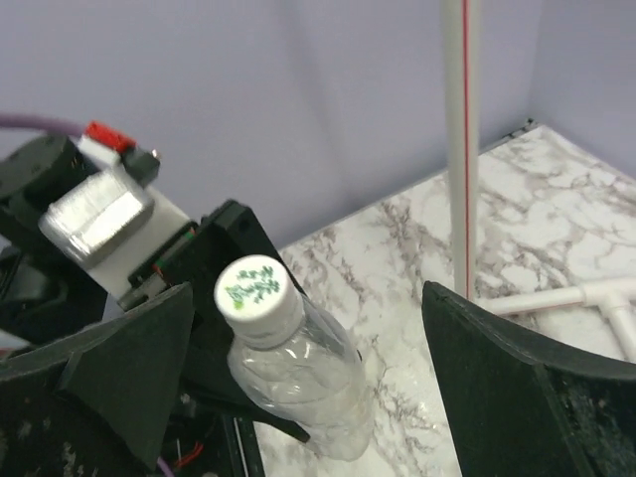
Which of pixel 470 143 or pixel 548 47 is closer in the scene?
pixel 470 143

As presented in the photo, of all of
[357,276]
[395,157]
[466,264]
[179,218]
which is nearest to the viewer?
[179,218]

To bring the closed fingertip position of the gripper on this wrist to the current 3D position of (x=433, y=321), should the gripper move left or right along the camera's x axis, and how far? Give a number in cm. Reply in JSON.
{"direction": "right", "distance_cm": 4.4}

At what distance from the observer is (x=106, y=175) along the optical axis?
173 mm

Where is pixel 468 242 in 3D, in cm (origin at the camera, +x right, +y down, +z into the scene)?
(15.5, 0.2, 40.9)

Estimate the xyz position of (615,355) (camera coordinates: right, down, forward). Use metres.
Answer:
(0.372, 0.144, 0.486)

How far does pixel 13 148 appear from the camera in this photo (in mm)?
501

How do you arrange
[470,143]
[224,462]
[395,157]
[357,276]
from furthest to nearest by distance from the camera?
[395,157] → [357,276] → [224,462] → [470,143]

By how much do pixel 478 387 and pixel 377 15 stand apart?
0.586 metres

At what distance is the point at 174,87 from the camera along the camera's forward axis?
0.521 metres

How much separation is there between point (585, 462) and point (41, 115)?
61.4 cm

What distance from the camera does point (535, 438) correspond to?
6.9cm

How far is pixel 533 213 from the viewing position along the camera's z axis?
64.8cm

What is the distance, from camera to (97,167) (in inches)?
7.34

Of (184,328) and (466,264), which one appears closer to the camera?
(184,328)

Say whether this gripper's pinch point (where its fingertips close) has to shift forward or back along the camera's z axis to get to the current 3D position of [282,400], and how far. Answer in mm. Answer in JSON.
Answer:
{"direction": "forward", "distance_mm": 39}

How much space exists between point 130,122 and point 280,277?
0.486 metres

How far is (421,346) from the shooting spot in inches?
22.27

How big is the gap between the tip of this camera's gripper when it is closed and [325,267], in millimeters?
554

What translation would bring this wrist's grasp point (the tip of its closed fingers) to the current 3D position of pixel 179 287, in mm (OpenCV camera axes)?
(-45, -3, -10)

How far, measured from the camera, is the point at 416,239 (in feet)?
2.238

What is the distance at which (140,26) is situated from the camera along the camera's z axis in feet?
1.516

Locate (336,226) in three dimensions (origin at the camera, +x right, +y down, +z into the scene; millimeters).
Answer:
(29, -29, 756)

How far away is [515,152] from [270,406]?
0.720 meters

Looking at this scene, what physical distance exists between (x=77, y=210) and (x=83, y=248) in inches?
0.70

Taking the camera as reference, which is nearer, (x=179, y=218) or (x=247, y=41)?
(x=179, y=218)

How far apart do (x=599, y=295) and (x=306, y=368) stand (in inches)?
19.65
